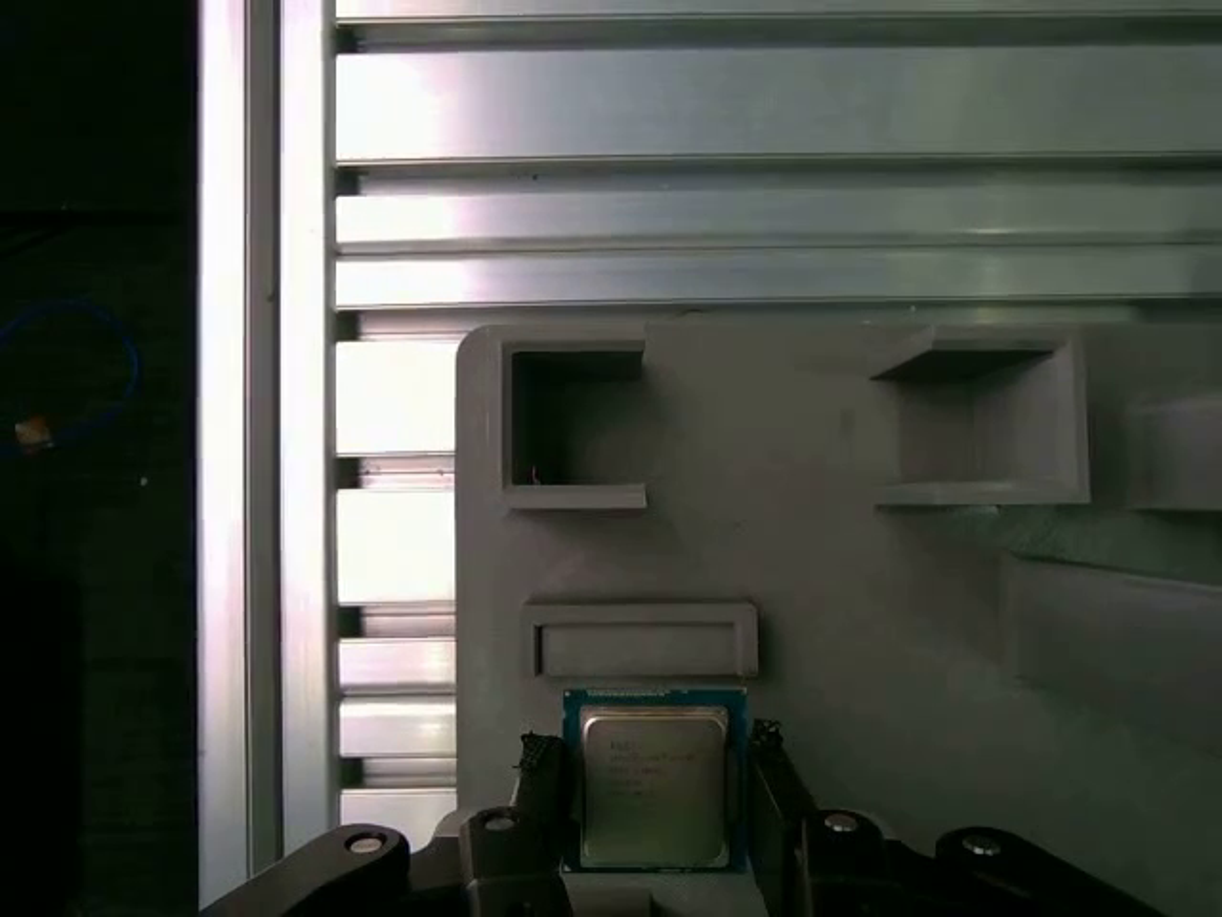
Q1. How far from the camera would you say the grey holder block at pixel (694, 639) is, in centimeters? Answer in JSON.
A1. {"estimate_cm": 18.5}

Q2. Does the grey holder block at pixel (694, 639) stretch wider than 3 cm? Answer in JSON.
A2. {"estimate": false}

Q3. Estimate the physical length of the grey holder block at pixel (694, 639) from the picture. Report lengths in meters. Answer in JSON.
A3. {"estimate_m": 0.057}

